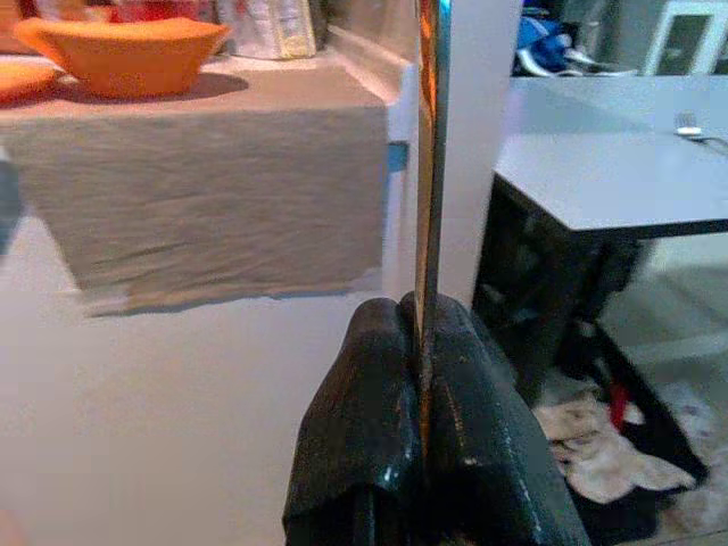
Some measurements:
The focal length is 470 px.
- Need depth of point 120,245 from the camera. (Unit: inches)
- 18.0 in.
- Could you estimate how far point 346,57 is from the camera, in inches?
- Close to 26.7 in.
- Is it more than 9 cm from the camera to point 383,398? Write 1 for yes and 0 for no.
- 0
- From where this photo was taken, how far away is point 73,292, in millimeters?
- The camera is 486 mm from point 73,292.
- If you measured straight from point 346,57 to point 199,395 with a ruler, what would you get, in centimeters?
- It comes to 51.8 cm.
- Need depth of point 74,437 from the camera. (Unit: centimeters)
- Roughly 60.5 cm from the viewpoint.
